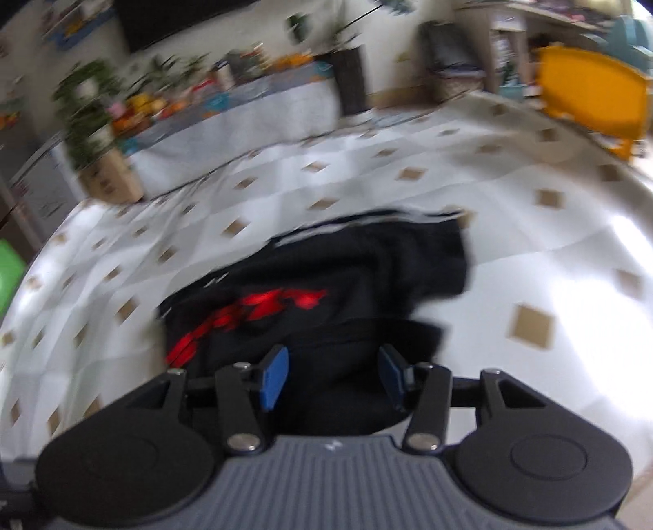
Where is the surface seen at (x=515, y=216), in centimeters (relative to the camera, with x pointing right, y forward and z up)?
(25.3, 36.1, 9.1)

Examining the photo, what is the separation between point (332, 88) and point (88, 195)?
5.068 feet

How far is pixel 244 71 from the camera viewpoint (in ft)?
4.59

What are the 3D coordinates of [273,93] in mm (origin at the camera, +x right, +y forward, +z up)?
(-311, 1345, 985)

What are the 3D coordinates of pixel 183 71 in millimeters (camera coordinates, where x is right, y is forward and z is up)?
(-906, 1341, 1268)

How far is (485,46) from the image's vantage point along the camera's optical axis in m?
1.26

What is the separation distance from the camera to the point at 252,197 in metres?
0.63

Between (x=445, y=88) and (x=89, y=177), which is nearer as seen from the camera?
(x=89, y=177)

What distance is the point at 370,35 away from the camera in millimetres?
1423

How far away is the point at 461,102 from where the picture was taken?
0.73 metres

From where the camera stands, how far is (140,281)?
479 millimetres

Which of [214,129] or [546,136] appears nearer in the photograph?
[546,136]

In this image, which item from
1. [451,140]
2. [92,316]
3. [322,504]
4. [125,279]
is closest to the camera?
[322,504]

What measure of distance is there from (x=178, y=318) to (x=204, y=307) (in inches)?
1.36

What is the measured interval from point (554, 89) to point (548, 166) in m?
0.25

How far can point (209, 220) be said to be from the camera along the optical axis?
61.2cm

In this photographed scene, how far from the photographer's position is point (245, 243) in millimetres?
505

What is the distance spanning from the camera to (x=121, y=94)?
1268 millimetres

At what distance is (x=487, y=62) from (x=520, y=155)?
1531 millimetres

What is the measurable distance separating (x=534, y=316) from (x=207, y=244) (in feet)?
1.76

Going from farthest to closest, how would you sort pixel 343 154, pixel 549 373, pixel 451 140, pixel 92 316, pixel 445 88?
pixel 445 88
pixel 343 154
pixel 451 140
pixel 92 316
pixel 549 373

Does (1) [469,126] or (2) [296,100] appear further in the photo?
(2) [296,100]

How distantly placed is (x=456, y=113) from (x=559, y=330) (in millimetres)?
745
